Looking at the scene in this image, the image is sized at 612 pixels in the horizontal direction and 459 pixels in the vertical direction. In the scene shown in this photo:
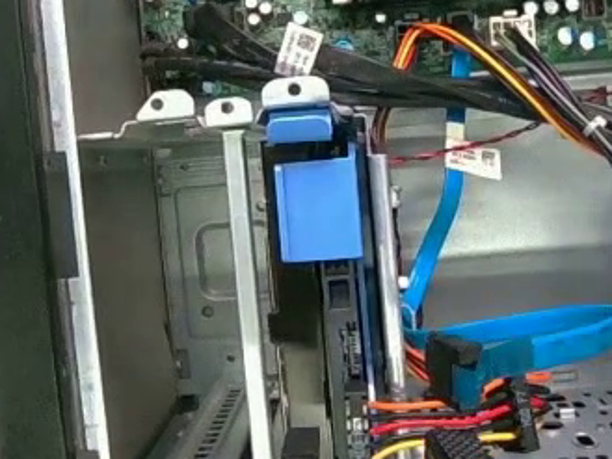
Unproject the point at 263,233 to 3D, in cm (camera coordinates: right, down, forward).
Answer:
(-1.1, 0.1, 20.2)

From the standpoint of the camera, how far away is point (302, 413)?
0.203 metres

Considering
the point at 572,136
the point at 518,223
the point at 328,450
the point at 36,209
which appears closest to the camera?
the point at 36,209

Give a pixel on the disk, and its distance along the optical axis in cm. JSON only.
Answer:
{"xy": [350, 359], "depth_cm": 20.1}

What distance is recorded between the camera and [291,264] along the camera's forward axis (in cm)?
19.8

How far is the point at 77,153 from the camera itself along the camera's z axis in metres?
0.186

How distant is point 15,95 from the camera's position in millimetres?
178

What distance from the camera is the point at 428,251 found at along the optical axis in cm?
28.1

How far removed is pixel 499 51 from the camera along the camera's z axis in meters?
0.295

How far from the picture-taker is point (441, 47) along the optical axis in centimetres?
31.4

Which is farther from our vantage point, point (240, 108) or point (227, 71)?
point (227, 71)

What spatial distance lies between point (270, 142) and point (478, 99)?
0.372 ft

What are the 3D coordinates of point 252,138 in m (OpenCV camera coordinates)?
(-0.014, -0.025, 0.198)

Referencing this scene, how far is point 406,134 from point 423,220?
41 millimetres

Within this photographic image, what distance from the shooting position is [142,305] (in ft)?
1.000

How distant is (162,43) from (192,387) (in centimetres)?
16.0

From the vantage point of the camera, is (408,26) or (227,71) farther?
(408,26)

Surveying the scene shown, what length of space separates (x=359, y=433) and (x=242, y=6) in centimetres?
20.0
